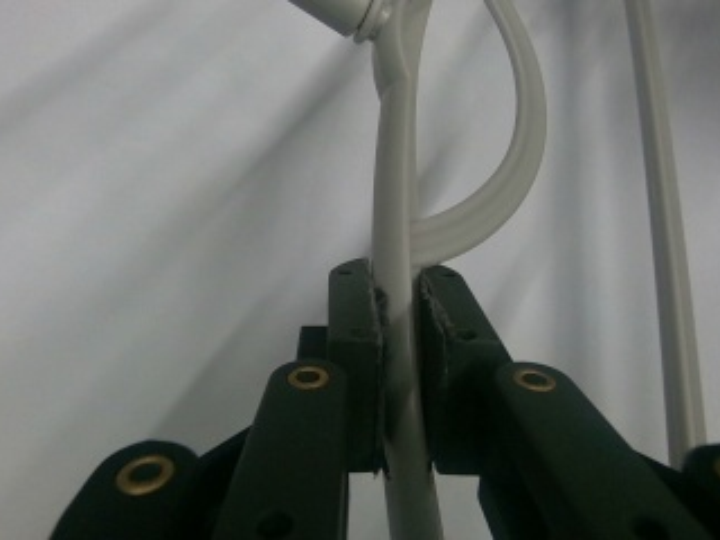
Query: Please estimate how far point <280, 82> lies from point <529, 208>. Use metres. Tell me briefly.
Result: The Euclidean distance from point <280, 82> to point <529, 208> measures 0.110 m.
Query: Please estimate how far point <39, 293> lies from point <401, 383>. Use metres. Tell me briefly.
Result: The Euclidean distance from point <39, 293> to point <401, 383> measures 0.123 m.
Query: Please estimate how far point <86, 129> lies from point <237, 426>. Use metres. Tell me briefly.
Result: The Euclidean distance from point <86, 129> to point <237, 426> measures 0.121 m.
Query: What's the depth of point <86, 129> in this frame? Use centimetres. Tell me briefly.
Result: The z-distance from the camera to point <86, 129> is 17.4 cm.
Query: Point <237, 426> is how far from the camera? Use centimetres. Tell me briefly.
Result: The z-distance from the camera to point <237, 426> is 13.9 cm.
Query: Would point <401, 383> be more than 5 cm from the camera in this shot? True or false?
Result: true
